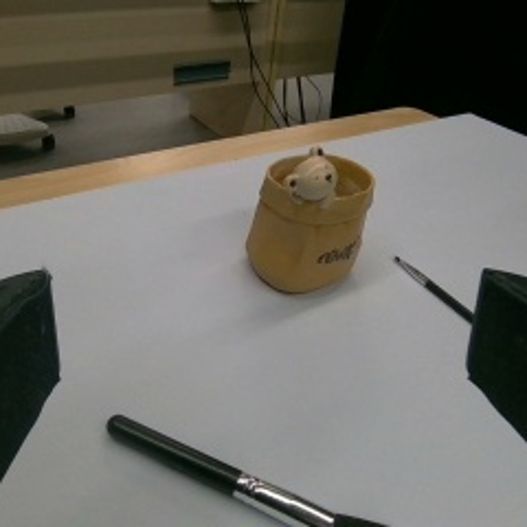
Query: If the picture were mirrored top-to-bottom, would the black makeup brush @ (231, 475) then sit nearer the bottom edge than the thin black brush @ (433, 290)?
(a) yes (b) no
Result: b
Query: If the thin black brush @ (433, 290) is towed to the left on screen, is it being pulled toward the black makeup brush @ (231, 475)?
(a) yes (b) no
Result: a
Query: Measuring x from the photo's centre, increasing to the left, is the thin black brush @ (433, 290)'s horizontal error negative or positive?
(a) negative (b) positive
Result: a
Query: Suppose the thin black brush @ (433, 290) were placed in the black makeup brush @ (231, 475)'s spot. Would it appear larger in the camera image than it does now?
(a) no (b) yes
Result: b
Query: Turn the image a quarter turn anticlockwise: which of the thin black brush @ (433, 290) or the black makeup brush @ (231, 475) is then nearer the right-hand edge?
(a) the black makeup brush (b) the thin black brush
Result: a
